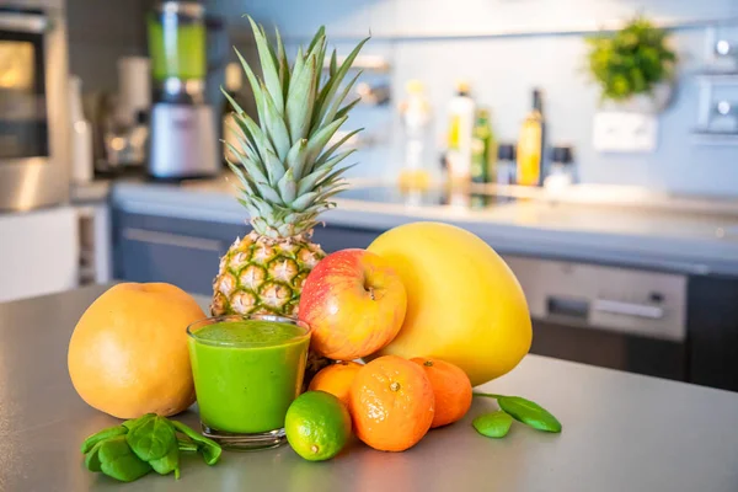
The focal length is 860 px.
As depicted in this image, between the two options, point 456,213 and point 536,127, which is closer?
point 456,213

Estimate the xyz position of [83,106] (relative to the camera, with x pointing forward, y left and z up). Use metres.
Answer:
(3.12, 1.03, 0.50)

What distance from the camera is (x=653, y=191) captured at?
2479 millimetres

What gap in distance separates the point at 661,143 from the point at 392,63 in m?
0.96

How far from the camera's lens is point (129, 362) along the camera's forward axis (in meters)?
0.83

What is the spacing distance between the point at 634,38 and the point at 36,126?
1779 mm

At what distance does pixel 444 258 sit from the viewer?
36.5 inches

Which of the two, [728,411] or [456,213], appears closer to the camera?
[728,411]

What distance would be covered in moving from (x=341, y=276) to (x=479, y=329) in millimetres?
168

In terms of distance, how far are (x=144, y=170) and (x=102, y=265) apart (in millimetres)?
477

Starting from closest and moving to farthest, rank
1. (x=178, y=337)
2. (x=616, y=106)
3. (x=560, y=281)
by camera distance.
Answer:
(x=178, y=337)
(x=560, y=281)
(x=616, y=106)

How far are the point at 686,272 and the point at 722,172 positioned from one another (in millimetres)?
613

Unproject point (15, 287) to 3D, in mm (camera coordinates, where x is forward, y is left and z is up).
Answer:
(2609, 1067, -124)

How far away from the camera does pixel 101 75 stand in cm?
321

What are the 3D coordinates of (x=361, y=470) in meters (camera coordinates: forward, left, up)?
(0.75, 0.01, -0.19)

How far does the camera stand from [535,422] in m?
0.84

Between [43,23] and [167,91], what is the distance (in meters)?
0.50

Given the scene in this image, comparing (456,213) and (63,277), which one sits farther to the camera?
(63,277)

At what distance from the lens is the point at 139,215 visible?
2832 mm

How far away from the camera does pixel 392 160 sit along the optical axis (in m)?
3.02

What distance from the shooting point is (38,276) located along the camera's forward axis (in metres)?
2.66

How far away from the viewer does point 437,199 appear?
2.56m

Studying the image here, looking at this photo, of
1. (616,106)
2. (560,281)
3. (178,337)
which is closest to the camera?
(178,337)
